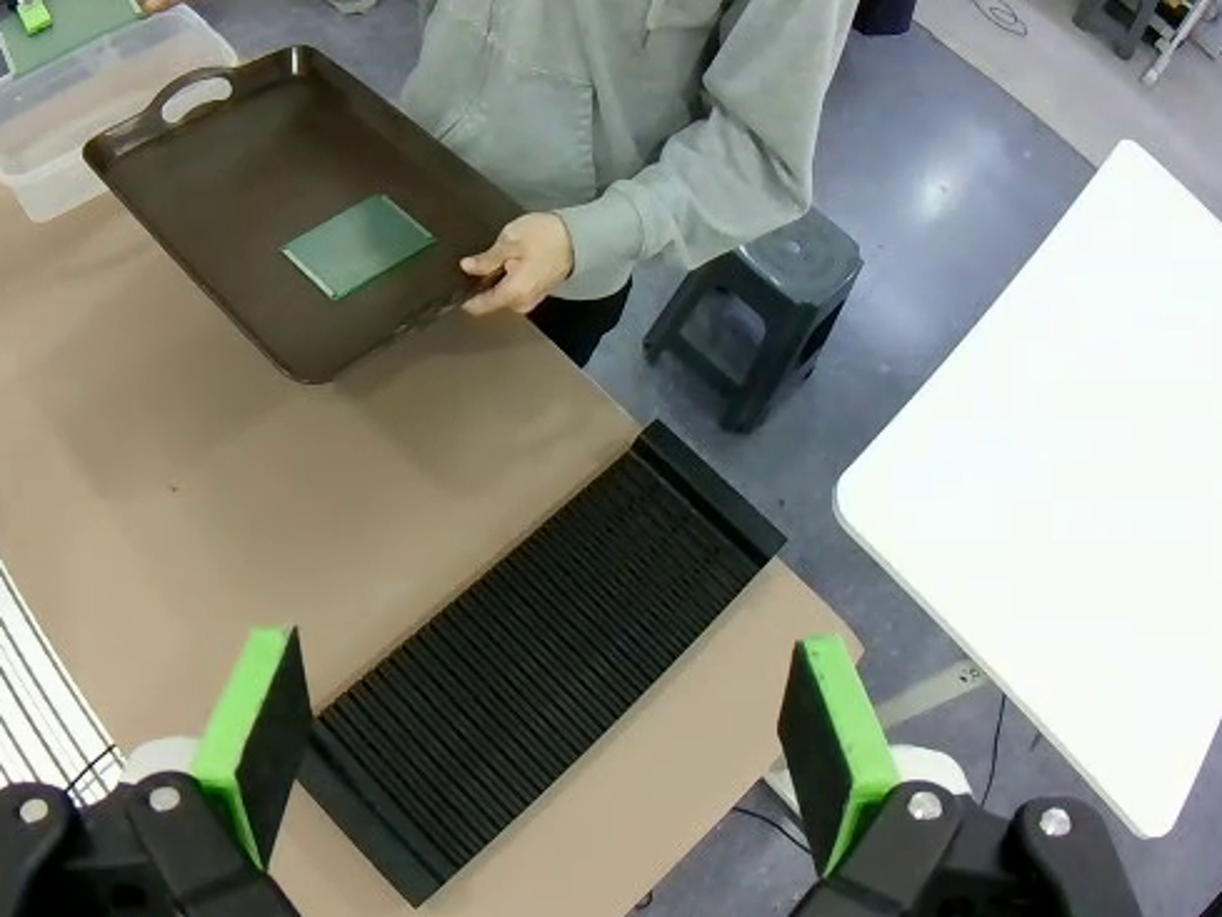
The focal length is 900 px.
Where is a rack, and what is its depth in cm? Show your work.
Pixel: (533, 653)
Edge pixels: (472, 584), (606, 732)
Size in the image = sqrt((606 - 472)**2 + (732 - 584)**2) = 200 px
Physical size ~ 17.9 cm
Distance from the camera = focal length * physical size / size in the image = 900 * 17.9 / 200 = 80.5 cm
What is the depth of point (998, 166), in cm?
268.6
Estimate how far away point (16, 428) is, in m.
0.829
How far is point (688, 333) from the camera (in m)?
1.982
